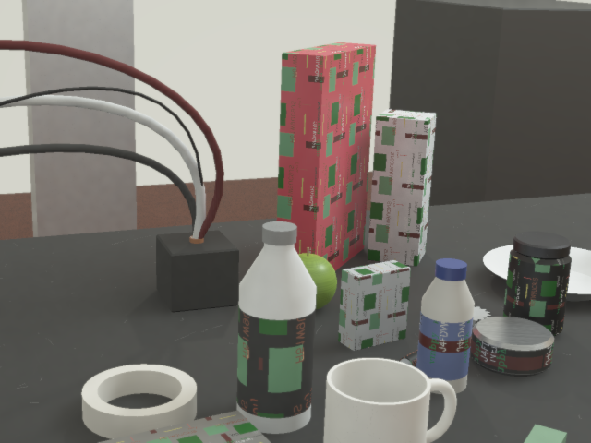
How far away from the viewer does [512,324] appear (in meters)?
0.968

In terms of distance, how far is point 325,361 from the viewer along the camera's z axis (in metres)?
0.944

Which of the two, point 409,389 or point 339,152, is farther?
point 339,152

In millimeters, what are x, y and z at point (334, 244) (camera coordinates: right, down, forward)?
(52, 30, 1200)

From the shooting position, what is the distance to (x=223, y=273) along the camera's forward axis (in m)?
1.065

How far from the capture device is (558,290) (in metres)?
1.000

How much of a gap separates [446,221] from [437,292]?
0.626m

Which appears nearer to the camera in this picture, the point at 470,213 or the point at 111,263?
the point at 111,263

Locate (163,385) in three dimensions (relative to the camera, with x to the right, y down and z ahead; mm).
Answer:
(-125, 156, 854)

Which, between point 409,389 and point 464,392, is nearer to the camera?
point 409,389

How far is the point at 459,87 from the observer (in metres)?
2.512

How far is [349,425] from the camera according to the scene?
69.5 centimetres

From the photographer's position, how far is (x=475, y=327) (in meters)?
0.960

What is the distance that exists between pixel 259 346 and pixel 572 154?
1.937 m

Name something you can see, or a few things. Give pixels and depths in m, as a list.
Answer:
- box [326, 147]: 1.120 m
- jar [538, 279]: 0.994 m

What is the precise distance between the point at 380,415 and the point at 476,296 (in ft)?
1.615

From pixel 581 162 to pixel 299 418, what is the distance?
76.30 inches

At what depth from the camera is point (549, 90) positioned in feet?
7.955
